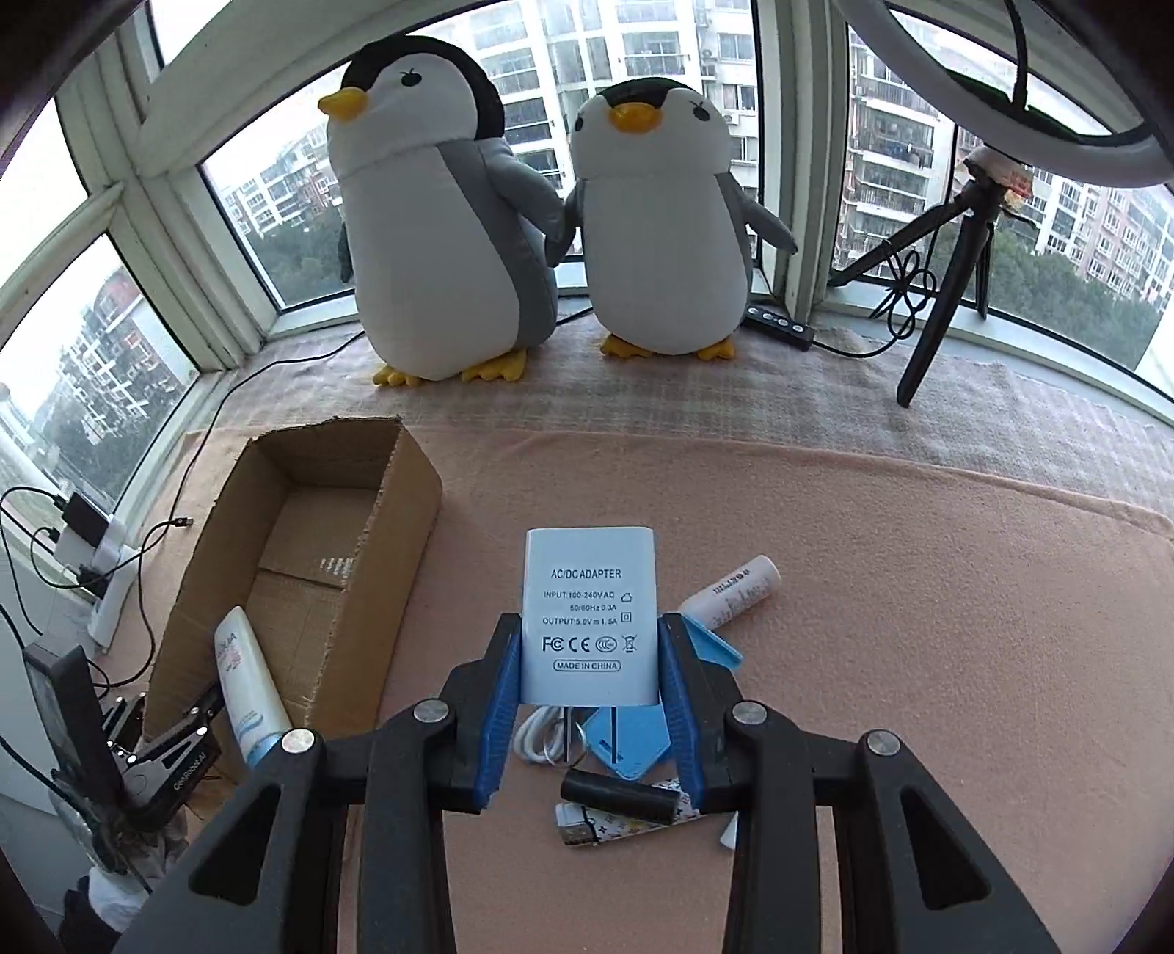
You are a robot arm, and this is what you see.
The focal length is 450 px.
Considering the location of the cardboard box near (315, 531), what displacement along the camera's left/right, up/down and forward/back would the adapter near (588, 591) need to reach it?
A. left: 20.3 cm, up: 0.3 cm and forward: 18.5 cm
B. right: 20.3 cm, up: 0.3 cm and forward: 18.5 cm
A
Is the adapter wider than 1 cm in width?
A. No
B. Yes
B
